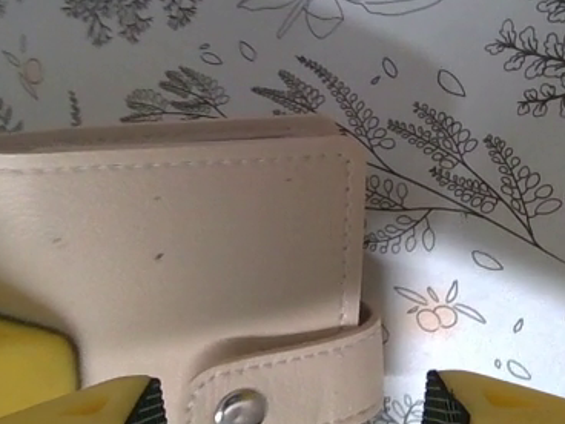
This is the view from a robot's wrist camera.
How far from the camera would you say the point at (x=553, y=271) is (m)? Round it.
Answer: 0.12 m
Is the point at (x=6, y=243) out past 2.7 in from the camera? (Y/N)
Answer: Y
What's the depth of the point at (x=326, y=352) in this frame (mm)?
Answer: 116 mm
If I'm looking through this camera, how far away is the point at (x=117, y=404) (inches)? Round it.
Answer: 3 in
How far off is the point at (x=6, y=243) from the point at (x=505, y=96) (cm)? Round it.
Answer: 9 cm
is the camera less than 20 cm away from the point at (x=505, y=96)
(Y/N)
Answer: Y
